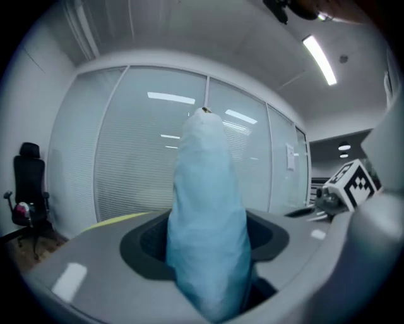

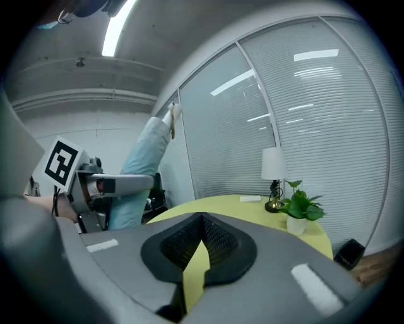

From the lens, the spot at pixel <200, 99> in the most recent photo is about 1.08m away.
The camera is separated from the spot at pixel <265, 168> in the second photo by 0.48m.
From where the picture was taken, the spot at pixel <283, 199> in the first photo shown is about 1.34m away.
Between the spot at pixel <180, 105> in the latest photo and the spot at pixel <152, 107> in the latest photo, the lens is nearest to the spot at pixel <180, 105> in the latest photo.
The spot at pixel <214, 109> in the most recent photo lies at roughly 0.96m from the camera.
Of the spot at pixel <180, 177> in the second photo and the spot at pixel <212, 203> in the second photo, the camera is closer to the spot at pixel <212, 203> in the second photo.
